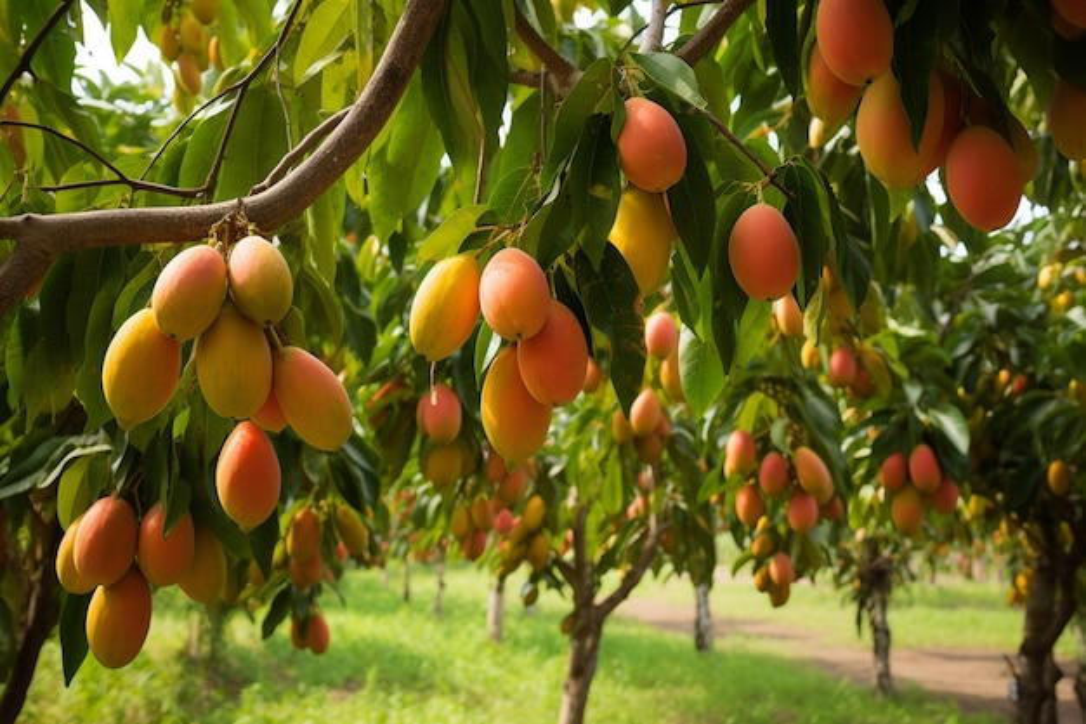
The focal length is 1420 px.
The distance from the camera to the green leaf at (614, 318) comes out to 4 ft.
